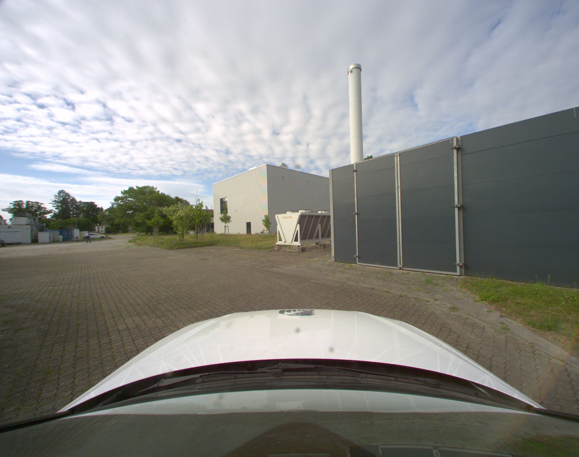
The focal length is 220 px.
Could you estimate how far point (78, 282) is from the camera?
7448mm

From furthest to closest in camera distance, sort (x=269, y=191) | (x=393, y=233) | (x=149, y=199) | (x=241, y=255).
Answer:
(x=149, y=199)
(x=269, y=191)
(x=241, y=255)
(x=393, y=233)

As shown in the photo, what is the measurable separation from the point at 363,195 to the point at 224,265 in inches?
272

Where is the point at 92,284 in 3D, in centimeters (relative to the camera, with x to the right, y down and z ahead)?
(-668, 187, 720)

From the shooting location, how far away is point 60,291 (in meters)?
6.16

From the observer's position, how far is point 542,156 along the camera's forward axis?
189 inches

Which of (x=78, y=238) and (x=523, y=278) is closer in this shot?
(x=523, y=278)

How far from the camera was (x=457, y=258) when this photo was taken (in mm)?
5838

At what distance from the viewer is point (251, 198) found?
48130mm

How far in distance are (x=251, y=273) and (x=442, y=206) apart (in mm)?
6364

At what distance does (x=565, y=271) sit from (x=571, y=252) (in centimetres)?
41

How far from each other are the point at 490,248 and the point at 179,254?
55.7 feet

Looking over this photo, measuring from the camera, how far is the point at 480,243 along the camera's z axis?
18.3 ft

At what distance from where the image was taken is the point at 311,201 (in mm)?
53737

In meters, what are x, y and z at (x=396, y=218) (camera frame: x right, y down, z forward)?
(3.28, -0.28, 6.91)

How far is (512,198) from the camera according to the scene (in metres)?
5.17

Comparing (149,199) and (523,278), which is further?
(149,199)

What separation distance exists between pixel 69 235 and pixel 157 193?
24811mm

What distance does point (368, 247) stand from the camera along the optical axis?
7.64 metres

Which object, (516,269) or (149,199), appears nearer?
(516,269)

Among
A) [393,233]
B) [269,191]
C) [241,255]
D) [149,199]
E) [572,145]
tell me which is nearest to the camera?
[572,145]

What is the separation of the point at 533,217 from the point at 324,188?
175ft

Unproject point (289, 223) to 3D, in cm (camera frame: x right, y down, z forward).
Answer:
(-28, -25, 1402)
